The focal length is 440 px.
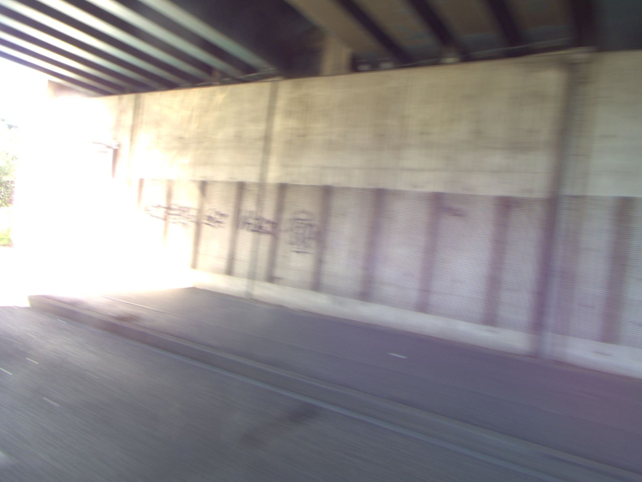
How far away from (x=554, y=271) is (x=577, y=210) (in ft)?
3.07

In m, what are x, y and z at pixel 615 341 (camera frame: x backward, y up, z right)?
(-6.63, -1.37, 4.13)

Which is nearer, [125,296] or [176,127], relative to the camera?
[125,296]

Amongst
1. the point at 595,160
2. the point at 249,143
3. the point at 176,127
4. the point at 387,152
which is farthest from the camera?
the point at 176,127

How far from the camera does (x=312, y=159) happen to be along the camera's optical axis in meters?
8.90

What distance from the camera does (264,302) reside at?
918cm

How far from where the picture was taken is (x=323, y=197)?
28.7 feet

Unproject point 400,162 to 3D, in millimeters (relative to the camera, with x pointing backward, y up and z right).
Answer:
(-8133, 1357, 1418)

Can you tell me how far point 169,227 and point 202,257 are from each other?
1.28 metres

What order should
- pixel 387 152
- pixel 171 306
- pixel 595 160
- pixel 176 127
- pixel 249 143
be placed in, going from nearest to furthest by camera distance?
1. pixel 595 160
2. pixel 171 306
3. pixel 387 152
4. pixel 249 143
5. pixel 176 127

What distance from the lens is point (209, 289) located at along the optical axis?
32.3 ft

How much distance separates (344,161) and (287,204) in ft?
4.75

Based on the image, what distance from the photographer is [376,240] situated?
8.24 m

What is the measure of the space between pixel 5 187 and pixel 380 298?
58.2 meters

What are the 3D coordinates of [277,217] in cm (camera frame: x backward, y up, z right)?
(-911, 47, -91)

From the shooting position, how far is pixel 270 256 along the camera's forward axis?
30.3ft

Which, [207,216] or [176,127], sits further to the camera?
[176,127]

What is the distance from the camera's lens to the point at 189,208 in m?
10.2

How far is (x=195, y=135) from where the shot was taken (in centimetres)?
1029

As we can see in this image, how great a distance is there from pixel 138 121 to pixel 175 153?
5.70ft

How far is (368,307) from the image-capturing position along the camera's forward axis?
8.21 meters

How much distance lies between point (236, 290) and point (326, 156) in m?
3.37

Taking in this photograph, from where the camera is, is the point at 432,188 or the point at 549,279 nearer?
the point at 549,279
